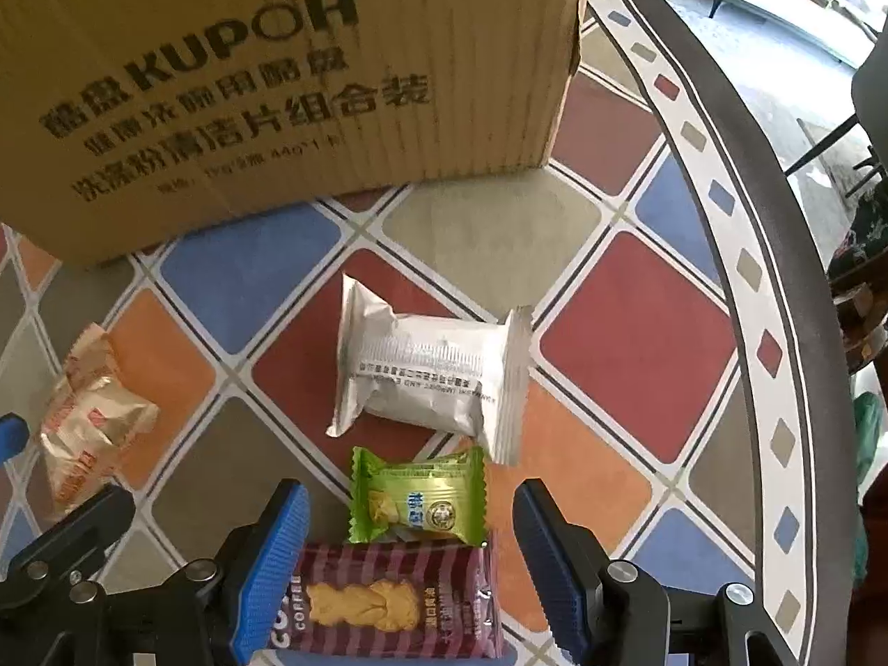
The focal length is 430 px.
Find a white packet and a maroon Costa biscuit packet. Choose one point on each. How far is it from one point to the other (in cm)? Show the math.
White packet: pixel (426, 373), depth ~ 12.1 cm
Maroon Costa biscuit packet: pixel (391, 609), depth ~ 12.4 cm
Offset in the image plane ~ 7.8 cm
Depth offset = 12.4 - 12.1 = 0.3 cm
Straight-line distance = sqrt(offset in the image plane**2 + depth offset**2) = sqrt(7.8**2 + 0.3**2) = 7.8 cm
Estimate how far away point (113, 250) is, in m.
0.162
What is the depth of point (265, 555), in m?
0.079
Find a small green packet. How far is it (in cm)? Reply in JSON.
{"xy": [419, 505], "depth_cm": 12.4}
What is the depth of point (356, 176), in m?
0.149
